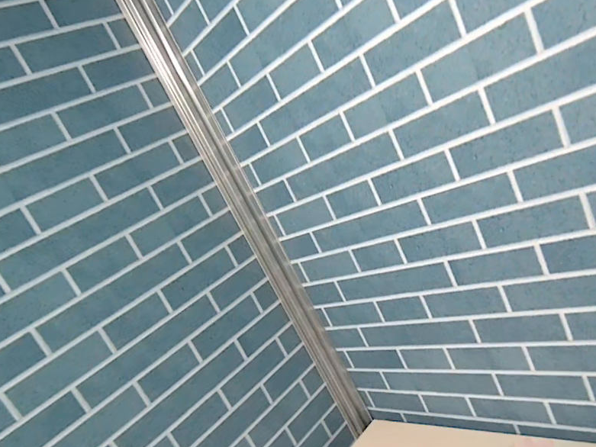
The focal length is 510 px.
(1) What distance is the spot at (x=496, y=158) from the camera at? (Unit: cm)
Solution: 52.1
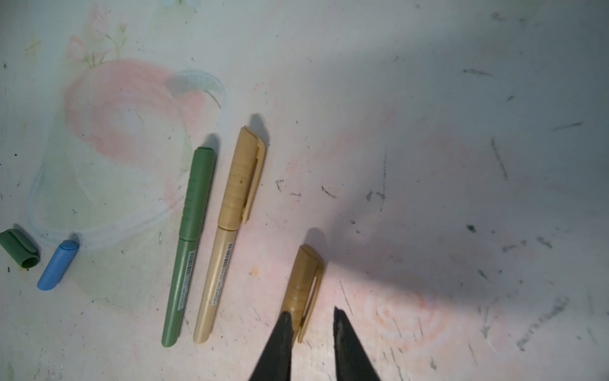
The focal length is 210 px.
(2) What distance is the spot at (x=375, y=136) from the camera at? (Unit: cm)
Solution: 11.2
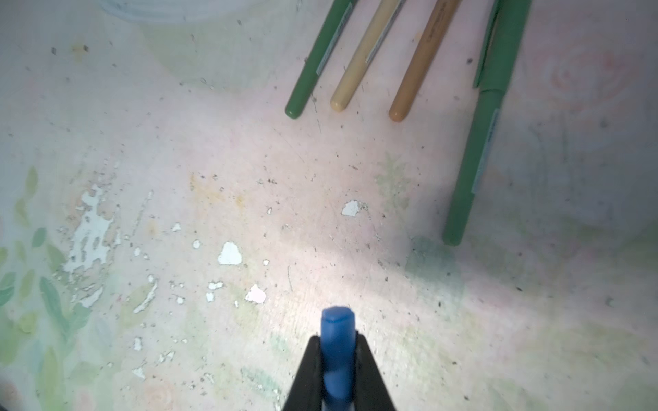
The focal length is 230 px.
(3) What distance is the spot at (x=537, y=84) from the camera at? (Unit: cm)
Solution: 12.7
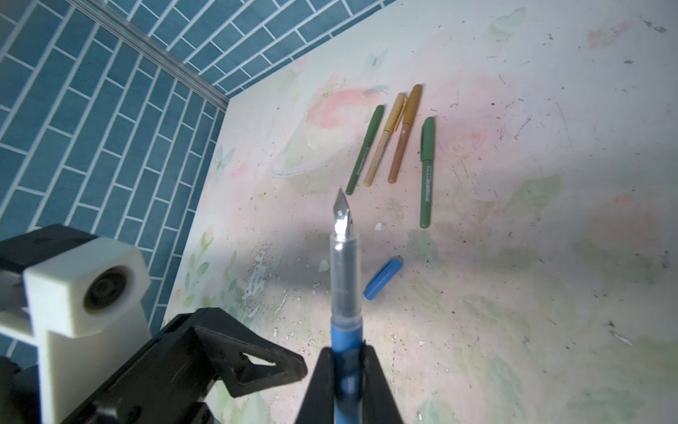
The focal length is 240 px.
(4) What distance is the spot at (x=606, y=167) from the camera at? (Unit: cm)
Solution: 20.6
